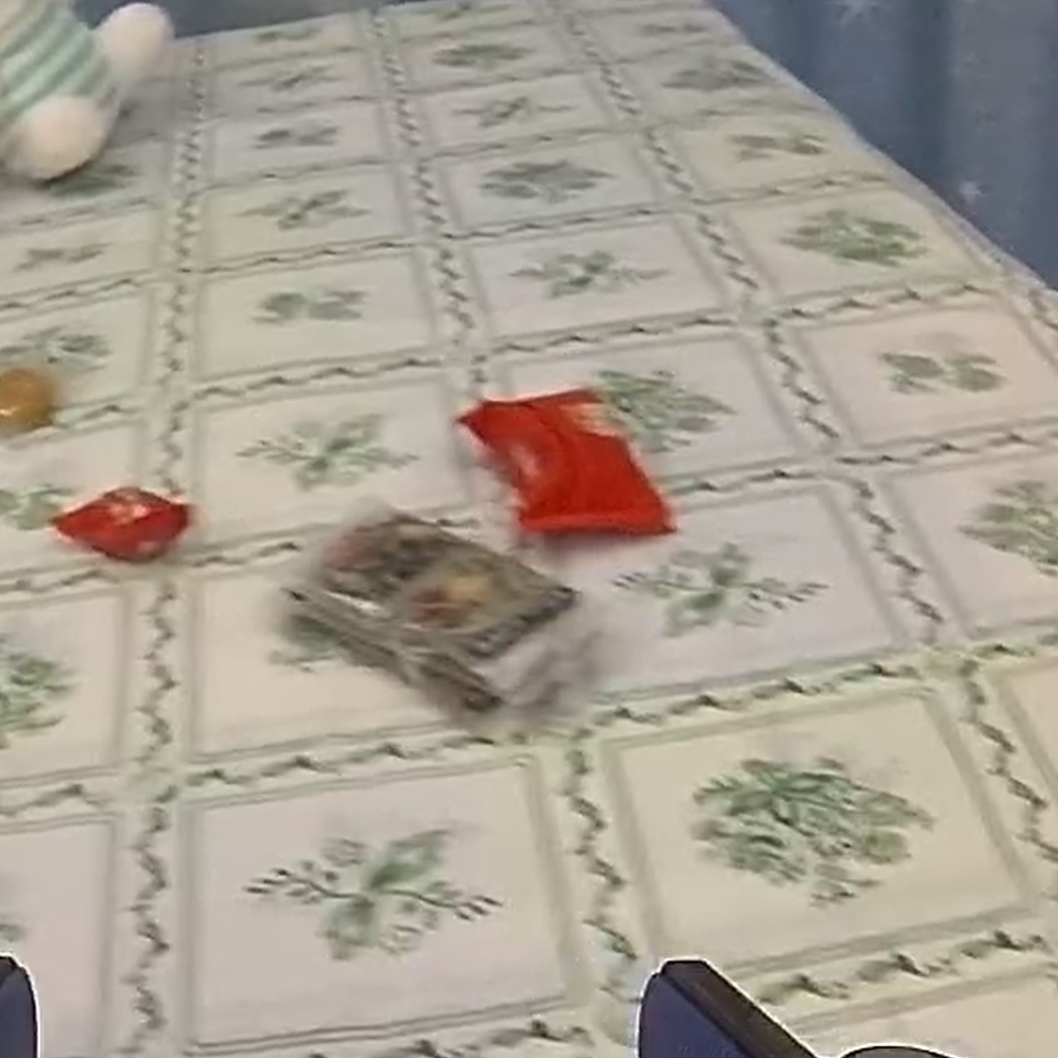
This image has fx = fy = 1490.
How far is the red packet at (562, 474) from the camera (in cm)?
43.7
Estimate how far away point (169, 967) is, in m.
0.325
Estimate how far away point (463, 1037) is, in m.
0.300
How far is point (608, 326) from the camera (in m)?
0.500
